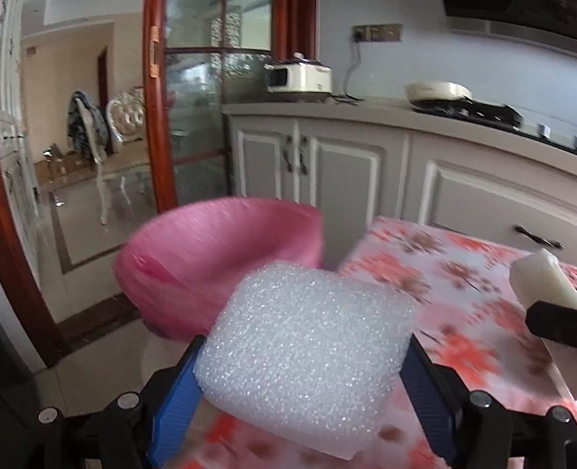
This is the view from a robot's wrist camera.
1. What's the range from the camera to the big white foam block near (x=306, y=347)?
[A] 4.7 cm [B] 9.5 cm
B
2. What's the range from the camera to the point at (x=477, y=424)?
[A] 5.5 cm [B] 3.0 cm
A
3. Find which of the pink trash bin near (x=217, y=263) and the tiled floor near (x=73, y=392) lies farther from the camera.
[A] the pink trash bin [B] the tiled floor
B
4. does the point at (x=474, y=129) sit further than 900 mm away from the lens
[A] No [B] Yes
A
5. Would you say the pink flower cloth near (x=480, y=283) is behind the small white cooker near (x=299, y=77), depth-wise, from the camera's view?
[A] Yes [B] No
B
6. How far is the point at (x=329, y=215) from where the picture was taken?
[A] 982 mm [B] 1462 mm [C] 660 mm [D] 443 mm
A
